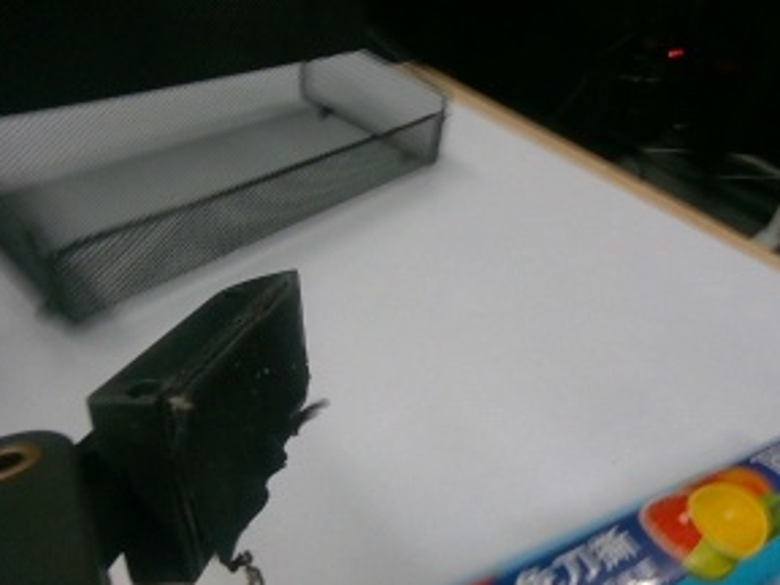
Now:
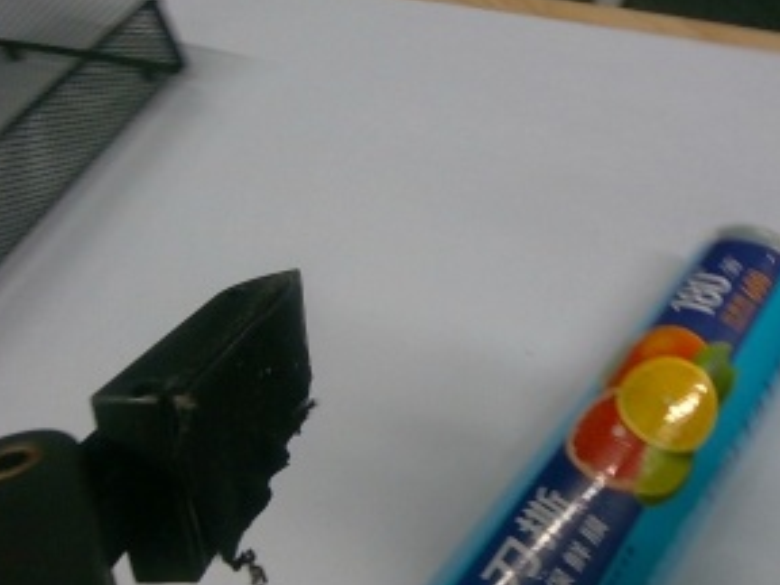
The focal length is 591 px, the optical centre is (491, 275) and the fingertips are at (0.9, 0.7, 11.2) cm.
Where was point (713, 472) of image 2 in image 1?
out of view
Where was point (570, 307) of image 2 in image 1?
[659, 440]
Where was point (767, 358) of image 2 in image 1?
out of view
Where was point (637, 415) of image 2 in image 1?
[701, 515]
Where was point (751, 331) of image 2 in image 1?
out of view
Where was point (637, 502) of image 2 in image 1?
[683, 572]
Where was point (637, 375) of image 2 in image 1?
[710, 489]
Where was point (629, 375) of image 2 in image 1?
[703, 487]
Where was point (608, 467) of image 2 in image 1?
[667, 537]
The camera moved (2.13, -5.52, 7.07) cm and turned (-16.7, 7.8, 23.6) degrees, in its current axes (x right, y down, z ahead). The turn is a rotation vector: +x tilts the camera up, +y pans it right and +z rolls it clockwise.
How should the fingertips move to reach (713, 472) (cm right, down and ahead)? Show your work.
Same point in image 1: out of view, so can't triangulate
Depth by eye ≈ 19.0 cm
Right of the camera = (x - centre x) · depth / focal length = (713 - 491) · 19.0 / 591 = 7.1 cm
Down from the camera = (y - centre y) · depth / focal length = (472 - 275) · 19.0 / 591 = 6.3 cm
From the fingertips = (right, down, depth) - fingertips = (7.1, 6.3, 19.0) - (0.9, 0.7, 11.2) = (6.2, 5.6, 7.8) cm
Between the fingers? no
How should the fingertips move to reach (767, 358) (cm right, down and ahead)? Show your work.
Same point in image 1: out of view, so can't triangulate
Depth by eye ≈ 21.1 cm
Right of the camera = (x - centre x) · depth / focal length = (767 - 491) · 21.1 / 591 = 9.9 cm
Down from the camera = (y - centre y) · depth / focal length = (358 - 275) · 21.1 / 591 = 3.0 cm
From the fingertips = (right, down, depth) - fingertips = (9.9, 3.0, 21.1) - (0.9, 0.7, 11.2) = (9.0, 2.3, 9.9) cm
Between the fingers? no
